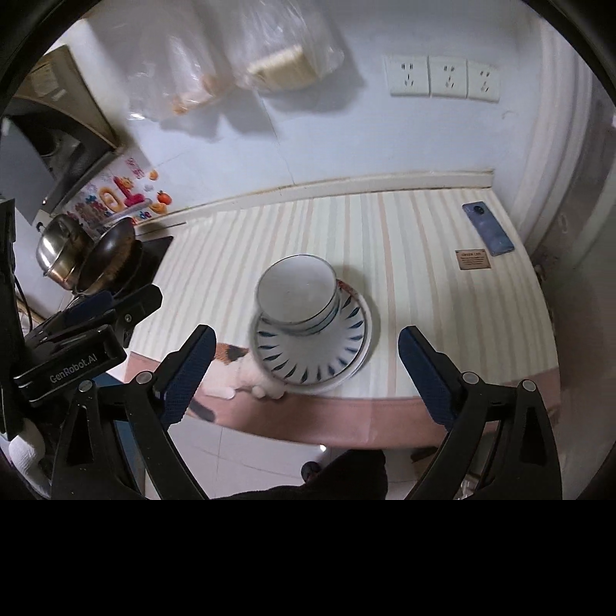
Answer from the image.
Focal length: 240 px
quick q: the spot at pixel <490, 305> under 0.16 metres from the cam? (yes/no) no
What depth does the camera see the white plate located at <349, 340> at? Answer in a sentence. As far as I can tell, the white plate located at <349, 340> is 0.358 metres from the camera.
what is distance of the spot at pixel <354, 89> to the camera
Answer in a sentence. The image puts the spot at pixel <354, 89> at a depth of 0.383 metres.
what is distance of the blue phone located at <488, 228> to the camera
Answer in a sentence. The camera depth at the blue phone located at <488, 228> is 0.414 metres.
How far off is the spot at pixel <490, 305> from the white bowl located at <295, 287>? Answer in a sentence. Taking depth into account, the white bowl located at <295, 287> and the spot at pixel <490, 305> are 0.355 metres apart.
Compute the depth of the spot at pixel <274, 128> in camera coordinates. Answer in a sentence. The image puts the spot at pixel <274, 128> at a depth of 0.477 metres.
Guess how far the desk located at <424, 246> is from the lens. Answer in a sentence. As far as I can tell, the desk located at <424, 246> is 0.449 metres from the camera.
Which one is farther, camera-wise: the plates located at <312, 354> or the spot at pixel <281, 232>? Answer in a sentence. Comparing how far the plates located at <312, 354> and the spot at pixel <281, 232> are from the camera, the farther is the spot at pixel <281, 232>.
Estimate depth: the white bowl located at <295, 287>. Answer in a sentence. The white bowl located at <295, 287> appears at a camera distance of 0.346 metres.
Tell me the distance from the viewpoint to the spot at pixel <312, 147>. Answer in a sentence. Measured from the camera, the spot at pixel <312, 147> is 0.516 metres away.
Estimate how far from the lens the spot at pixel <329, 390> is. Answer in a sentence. From the viewpoint of this photo, the spot at pixel <329, 390> is 0.341 metres away.
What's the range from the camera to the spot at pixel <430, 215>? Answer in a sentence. The distance from the camera to the spot at pixel <430, 215> comes out to 0.490 metres.
